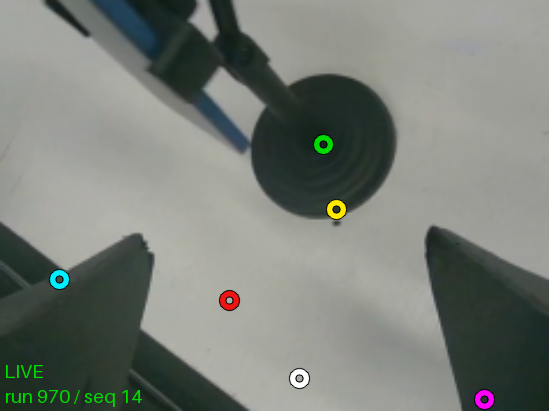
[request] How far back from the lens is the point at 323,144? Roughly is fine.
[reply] 14 inches
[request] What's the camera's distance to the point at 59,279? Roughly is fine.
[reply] 4 inches
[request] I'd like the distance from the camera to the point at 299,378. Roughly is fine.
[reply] 13 inches
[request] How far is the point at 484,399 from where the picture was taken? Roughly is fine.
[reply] 4 inches
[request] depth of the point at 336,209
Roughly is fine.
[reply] 13 inches
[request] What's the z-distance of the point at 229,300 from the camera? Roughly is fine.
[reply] 14 inches
